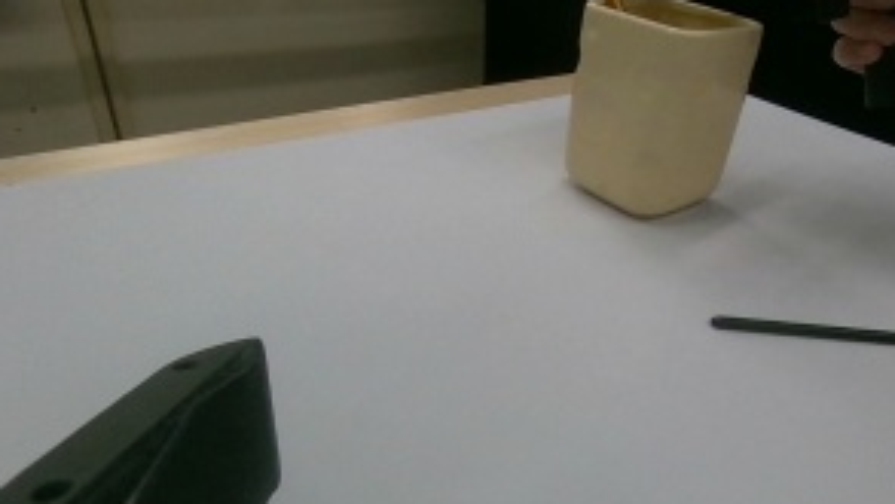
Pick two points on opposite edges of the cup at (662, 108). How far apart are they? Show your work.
Actual span: about 10.1 cm
Edge pixels: (572, 86), (738, 128)
Apparent span = sqrt((738 - 572)^2 + (128 - 86)^2) = 171 px
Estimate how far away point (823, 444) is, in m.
0.258
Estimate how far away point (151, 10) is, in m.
1.266
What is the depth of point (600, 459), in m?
0.240
